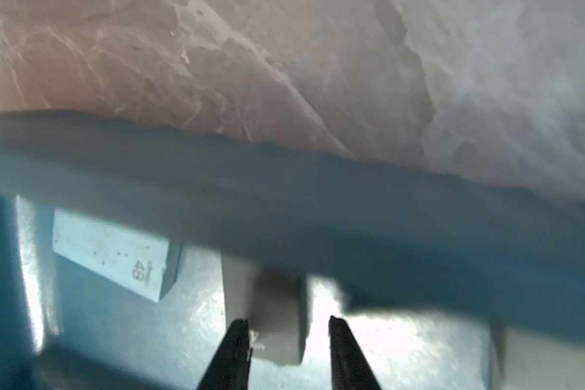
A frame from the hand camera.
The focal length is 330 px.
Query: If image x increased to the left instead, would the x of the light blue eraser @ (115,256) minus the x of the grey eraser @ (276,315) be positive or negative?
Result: positive
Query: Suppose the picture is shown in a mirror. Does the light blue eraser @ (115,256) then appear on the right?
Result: yes
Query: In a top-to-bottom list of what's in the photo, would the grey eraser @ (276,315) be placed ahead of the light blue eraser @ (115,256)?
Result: no
